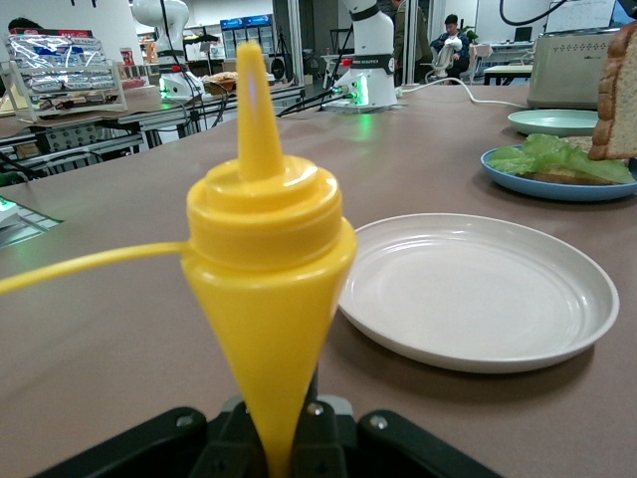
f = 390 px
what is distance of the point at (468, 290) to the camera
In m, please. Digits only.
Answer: 0.294
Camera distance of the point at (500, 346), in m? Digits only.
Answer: 0.238
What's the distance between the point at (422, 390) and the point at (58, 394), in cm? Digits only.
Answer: 21.6
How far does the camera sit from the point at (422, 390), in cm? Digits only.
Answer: 21.7
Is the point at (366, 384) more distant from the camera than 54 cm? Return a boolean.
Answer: False
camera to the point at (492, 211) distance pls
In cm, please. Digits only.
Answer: 43.7
